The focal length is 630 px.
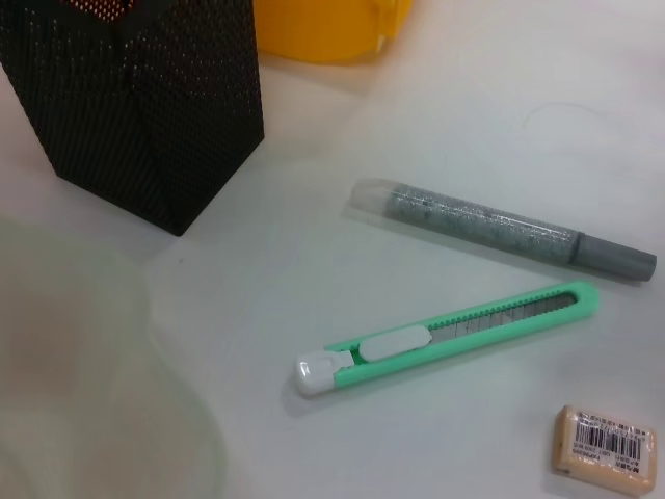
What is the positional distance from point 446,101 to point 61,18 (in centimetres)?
19.8

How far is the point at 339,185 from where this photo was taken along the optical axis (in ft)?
0.983

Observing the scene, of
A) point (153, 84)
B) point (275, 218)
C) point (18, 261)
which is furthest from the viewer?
point (275, 218)

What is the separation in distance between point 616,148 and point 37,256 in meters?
0.271

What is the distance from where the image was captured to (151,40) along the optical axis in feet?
0.675

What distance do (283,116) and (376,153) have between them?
53mm

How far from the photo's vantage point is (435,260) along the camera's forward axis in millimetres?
277

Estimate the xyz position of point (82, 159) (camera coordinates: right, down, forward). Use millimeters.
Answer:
(-103, -39, 270)

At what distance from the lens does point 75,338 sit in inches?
9.25

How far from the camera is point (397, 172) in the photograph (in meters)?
0.305

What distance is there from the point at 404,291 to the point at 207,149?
10.3cm

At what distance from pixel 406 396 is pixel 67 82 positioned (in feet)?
0.557

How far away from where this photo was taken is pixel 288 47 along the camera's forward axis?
337 mm

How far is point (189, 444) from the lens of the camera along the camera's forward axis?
0.231m

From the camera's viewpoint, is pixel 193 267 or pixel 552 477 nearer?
pixel 552 477

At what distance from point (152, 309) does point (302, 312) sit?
0.203ft

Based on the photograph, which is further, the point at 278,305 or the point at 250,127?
the point at 250,127

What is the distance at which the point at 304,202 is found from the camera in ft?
0.963

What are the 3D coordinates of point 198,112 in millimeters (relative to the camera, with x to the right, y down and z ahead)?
(-50, -55, 250)

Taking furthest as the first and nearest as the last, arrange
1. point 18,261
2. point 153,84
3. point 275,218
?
point 275,218
point 18,261
point 153,84

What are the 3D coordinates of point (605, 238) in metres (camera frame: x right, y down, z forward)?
(0.125, -0.006, 0.286)

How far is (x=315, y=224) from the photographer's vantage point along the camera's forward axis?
28.7 cm

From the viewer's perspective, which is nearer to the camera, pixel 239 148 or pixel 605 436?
pixel 605 436
